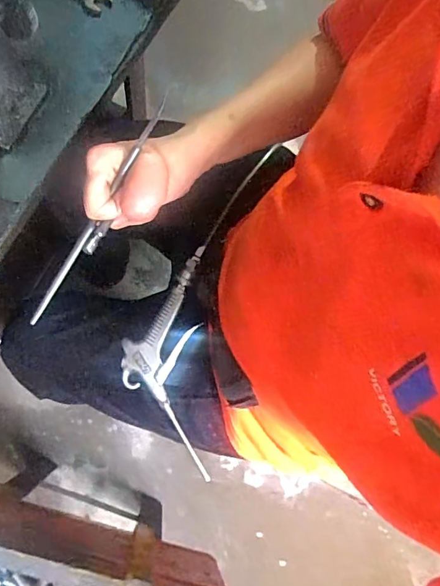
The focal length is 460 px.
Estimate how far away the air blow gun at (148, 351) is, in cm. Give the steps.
Edge pixels: (200, 246), (205, 482)
Actual size: about 27.0 cm
Size in pixels = sqrt((205 - 200)^2 + (482 - 246)^2) = 236 px
Depth = focal length * actual size / size in pixels = 460 * 27.0 / 236 = 52.6 cm
